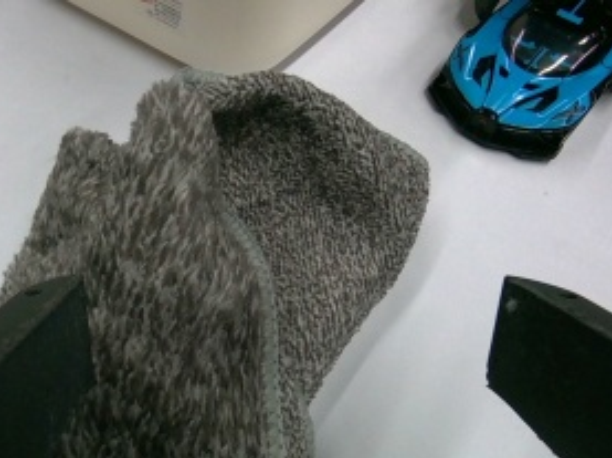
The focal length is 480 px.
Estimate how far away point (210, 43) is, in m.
0.240
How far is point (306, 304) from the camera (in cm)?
15.9
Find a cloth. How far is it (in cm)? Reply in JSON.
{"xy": [222, 275], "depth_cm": 12.1}
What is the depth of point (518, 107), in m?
0.210
